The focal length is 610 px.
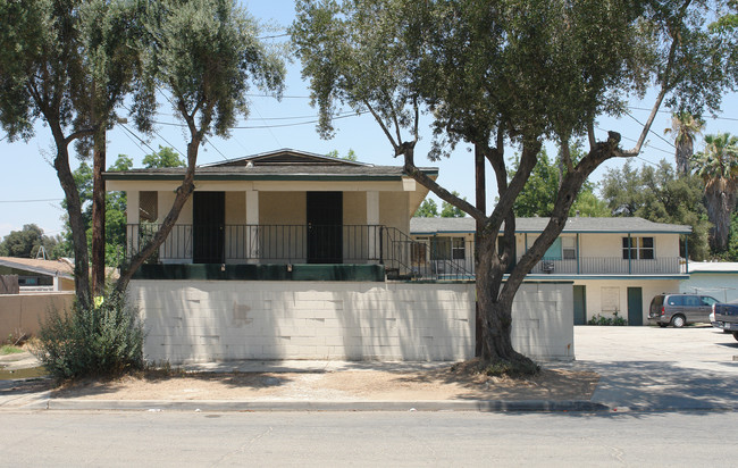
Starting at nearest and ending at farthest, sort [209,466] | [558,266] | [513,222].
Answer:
[209,466] < [513,222] < [558,266]

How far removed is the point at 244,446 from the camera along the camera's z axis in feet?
24.4

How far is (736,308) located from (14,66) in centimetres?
2039

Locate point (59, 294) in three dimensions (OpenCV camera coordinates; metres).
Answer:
(-11.93, 2.34, 23.70)

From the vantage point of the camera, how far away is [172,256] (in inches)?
628

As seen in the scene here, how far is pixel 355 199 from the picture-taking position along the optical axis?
16.9m

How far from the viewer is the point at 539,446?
736cm

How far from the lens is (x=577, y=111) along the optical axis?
10.2 meters

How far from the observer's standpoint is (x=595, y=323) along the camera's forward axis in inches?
1273

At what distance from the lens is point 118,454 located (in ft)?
23.1

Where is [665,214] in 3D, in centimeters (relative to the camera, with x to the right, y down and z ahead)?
(2286, -153, 4731)

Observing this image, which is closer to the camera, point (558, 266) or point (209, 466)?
point (209, 466)

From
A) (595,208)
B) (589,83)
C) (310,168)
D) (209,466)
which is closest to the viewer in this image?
(209,466)

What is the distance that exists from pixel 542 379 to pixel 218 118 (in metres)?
8.36

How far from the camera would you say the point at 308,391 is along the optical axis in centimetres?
1104

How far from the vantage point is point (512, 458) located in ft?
22.5

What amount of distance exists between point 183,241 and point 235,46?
631 centimetres

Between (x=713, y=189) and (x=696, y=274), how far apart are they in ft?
29.8

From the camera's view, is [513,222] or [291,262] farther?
[291,262]

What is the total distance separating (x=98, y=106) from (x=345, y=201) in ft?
22.5

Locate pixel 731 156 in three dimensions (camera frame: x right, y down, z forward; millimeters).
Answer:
(24020, -5150, 40688)

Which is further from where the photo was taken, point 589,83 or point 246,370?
point 246,370

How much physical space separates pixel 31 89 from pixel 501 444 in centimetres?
1114
